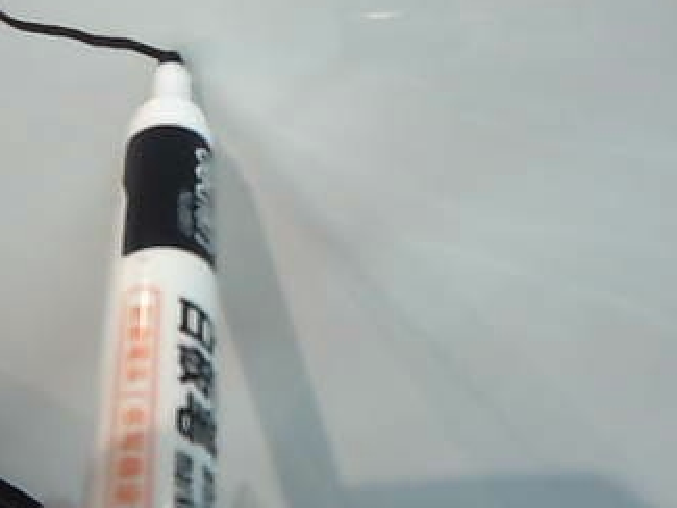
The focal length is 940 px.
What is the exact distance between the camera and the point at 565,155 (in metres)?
0.149

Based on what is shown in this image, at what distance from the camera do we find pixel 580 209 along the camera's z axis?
15.2cm

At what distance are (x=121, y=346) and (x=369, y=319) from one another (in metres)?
0.079

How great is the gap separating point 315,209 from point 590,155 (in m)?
0.053

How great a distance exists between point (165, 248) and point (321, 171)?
5.4cm

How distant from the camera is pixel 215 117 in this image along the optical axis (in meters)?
0.177

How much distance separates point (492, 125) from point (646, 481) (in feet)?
0.229

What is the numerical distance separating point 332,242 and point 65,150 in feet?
0.221

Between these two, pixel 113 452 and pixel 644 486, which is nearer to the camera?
pixel 113 452

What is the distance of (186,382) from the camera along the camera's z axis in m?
0.111

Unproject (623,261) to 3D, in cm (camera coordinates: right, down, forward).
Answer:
(4.4, 0.1, 15.4)

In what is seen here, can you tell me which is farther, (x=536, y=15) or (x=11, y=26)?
(x=11, y=26)

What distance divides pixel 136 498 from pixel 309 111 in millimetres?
87

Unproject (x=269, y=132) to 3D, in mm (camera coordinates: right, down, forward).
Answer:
(-13, -23, 174)

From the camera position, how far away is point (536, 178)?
15.3 cm

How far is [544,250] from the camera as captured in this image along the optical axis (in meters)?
0.159

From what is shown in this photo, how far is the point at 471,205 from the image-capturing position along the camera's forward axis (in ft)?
0.529

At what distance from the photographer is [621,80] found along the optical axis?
5.47 inches

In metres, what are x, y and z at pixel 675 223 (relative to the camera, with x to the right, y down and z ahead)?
(0.049, -0.005, 0.147)

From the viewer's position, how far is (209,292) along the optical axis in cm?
12.5
